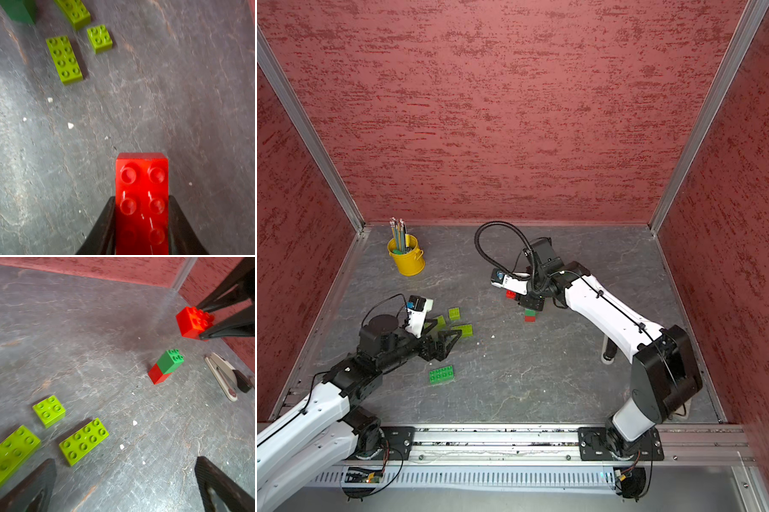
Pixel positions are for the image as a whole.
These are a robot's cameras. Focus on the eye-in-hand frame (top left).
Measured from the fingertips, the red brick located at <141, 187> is 1.9cm away.
